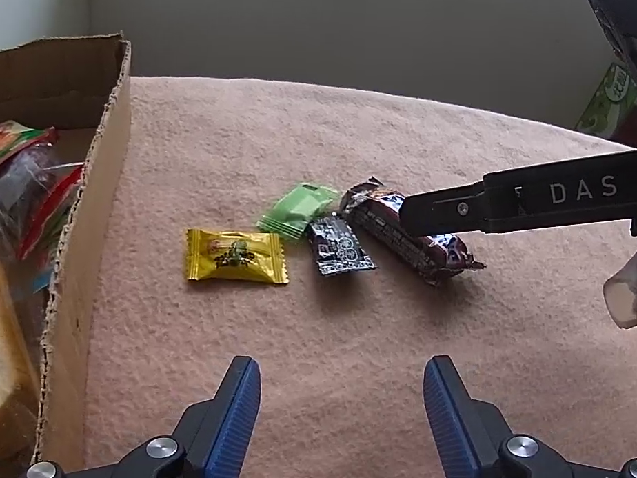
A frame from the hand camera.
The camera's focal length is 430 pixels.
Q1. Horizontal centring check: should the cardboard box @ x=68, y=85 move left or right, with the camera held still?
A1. right

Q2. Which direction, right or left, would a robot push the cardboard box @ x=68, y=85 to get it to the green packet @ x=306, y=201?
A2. right

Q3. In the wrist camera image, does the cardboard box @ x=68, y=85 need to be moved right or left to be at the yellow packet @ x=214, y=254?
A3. right

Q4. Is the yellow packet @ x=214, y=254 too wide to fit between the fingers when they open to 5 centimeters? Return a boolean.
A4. false

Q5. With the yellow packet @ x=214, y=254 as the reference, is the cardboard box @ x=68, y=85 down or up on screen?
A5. up

